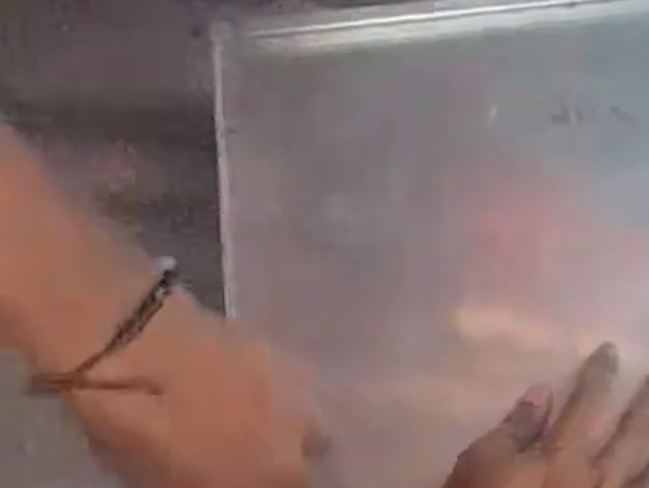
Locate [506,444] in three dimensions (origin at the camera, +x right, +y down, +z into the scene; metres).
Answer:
(0.092, 0.101, 0.449)

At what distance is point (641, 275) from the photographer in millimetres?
523

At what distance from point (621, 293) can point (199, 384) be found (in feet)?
0.854

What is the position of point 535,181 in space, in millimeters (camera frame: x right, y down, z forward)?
(130, -39, 558)

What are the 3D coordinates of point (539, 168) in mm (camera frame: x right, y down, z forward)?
(134, -47, 561)

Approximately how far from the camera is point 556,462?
17.03 inches

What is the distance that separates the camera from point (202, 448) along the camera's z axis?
39.7 centimetres

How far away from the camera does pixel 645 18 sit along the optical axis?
607 millimetres

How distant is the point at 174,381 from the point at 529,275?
0.240 m

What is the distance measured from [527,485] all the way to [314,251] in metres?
0.197

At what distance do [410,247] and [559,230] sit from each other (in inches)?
3.60

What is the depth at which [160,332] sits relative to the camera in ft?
1.260

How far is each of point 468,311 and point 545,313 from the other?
0.045 m

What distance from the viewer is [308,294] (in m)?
0.542

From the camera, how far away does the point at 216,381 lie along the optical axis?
15.81 inches

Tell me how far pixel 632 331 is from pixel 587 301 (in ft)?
0.105

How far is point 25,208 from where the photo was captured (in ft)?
1.157

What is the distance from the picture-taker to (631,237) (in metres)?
0.535
